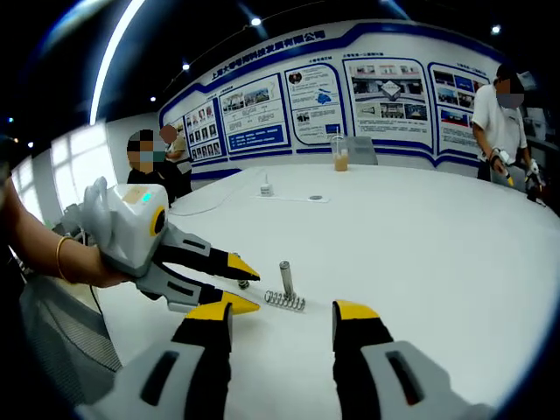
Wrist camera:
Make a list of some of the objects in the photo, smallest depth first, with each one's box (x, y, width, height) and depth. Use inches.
- metal spring: [264, 290, 41, 22]; 8.8 in
- gray mesh chair: [347, 136, 31, 29]; 62.8 in

